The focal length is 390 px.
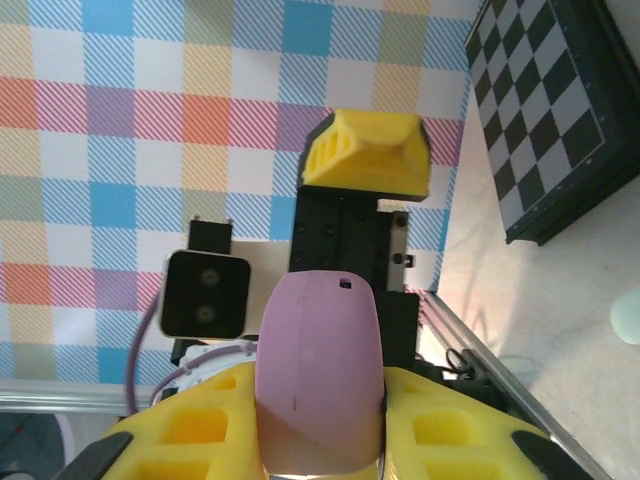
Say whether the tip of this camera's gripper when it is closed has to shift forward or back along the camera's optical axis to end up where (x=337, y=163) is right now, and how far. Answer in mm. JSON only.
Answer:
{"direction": "forward", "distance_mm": 57}

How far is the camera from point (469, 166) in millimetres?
667

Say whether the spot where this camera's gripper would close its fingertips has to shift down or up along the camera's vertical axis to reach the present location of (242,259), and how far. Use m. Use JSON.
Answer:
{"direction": "up", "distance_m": 0.026}

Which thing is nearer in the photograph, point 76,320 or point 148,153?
point 148,153

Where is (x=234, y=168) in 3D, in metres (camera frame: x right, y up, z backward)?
(-0.155, 0.140, -0.754)

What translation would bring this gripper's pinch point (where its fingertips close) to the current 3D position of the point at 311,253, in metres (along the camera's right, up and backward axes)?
(-0.003, 0.029, -0.101)

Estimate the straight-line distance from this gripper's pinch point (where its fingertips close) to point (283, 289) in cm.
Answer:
2.5

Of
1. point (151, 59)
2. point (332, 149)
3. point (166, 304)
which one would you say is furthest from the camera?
point (151, 59)

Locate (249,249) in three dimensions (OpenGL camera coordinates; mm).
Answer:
(-35, -4, -210)

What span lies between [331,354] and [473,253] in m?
0.608

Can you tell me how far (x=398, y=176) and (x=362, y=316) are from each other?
0.072m

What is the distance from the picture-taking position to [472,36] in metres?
0.594

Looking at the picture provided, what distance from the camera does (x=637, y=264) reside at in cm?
33.4

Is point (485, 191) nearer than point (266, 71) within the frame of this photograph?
Yes

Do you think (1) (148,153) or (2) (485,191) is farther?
(1) (148,153)

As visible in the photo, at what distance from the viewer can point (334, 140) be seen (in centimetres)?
15.1

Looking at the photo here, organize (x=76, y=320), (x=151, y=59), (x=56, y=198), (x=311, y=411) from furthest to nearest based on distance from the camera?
(x=76, y=320) > (x=56, y=198) > (x=151, y=59) > (x=311, y=411)

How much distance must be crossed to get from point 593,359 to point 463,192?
0.368m

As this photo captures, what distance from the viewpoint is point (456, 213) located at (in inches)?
27.95

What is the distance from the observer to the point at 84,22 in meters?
0.681

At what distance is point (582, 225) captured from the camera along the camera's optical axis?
0.400m

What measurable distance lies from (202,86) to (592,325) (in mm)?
689

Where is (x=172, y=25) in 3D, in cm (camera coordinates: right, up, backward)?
(-25.3, 38.2, -69.0)

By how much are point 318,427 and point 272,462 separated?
0.040ft

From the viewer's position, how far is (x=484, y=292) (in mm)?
587

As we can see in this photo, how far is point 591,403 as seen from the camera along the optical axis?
372 mm

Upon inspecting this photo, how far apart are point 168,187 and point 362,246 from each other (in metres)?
0.648
